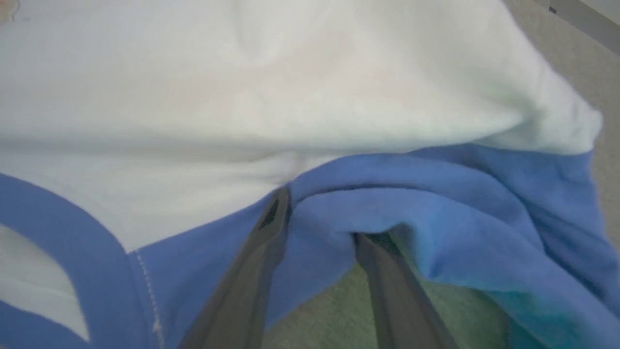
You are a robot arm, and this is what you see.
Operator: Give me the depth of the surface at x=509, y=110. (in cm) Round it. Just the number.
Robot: 8
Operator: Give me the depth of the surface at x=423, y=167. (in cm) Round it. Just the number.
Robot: 9
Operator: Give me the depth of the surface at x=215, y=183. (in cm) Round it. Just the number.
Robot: 10
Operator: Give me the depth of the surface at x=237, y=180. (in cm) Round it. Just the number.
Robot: 10
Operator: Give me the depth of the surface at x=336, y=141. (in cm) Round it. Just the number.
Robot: 9
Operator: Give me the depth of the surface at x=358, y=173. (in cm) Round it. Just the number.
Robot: 10
